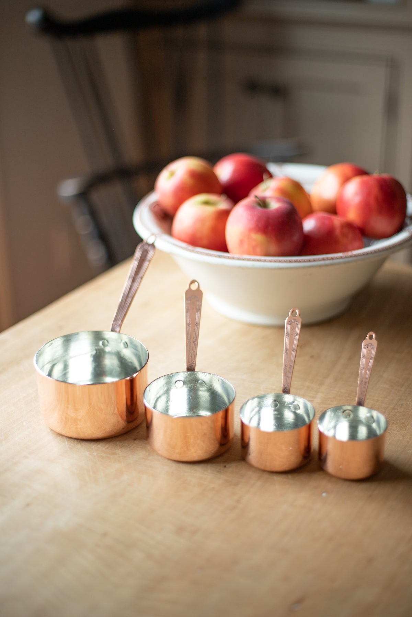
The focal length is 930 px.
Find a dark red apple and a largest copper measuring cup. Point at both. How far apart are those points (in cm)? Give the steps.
Dark red apple: at (264, 228), depth ≈ 83.4 cm
Largest copper measuring cup: at (97, 373), depth ≈ 79.4 cm
Difference across the image ≈ 19.5 cm
Depth difference = 83.4 − 79.4 = 4.0 cm
Straight-line distance = √(difference across the image² + depth difference²) = √(19.5² + 4.0²) = 19.9 cm
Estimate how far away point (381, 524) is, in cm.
65.5
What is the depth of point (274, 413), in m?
0.728
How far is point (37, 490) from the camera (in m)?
0.682
